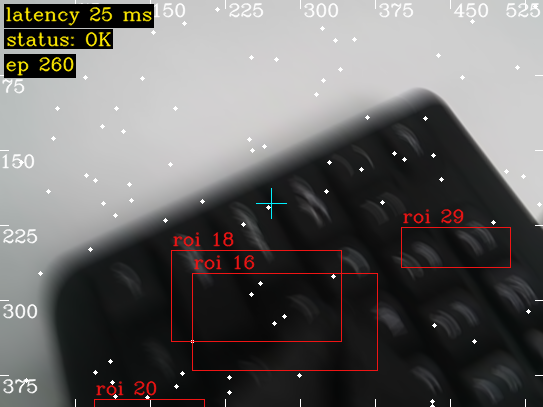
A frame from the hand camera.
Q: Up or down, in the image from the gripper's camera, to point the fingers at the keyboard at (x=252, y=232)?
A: up
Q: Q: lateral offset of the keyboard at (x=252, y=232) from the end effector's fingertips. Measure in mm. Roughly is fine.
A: left by 23
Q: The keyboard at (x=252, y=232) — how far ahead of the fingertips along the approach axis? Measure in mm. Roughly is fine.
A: 38
